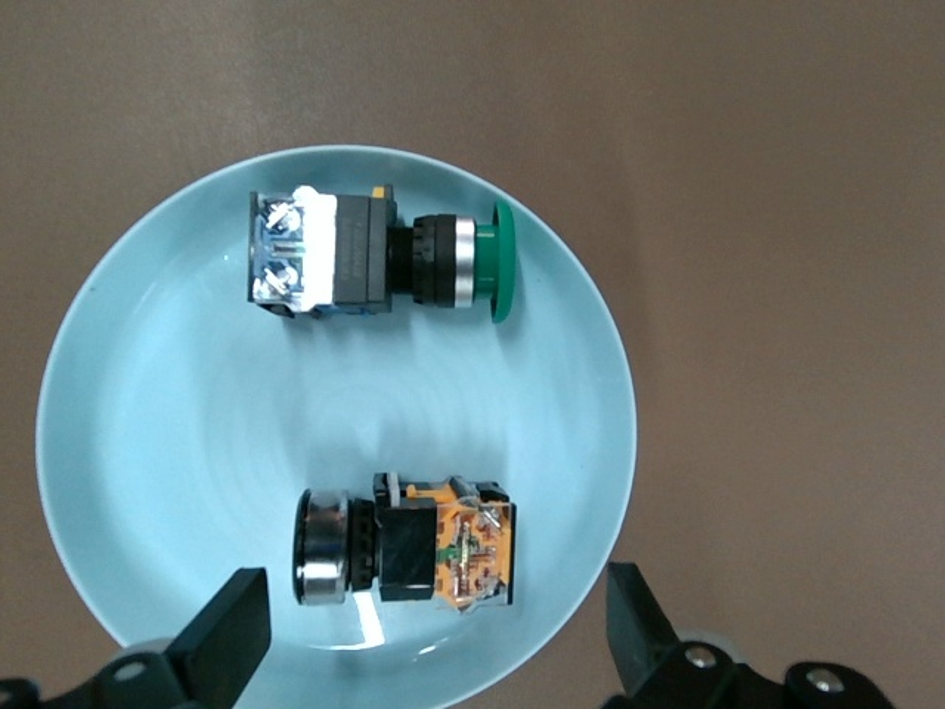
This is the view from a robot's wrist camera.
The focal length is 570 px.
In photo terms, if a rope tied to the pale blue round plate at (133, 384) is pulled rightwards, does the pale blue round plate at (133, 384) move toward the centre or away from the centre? toward the centre
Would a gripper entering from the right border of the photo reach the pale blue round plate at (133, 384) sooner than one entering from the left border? no
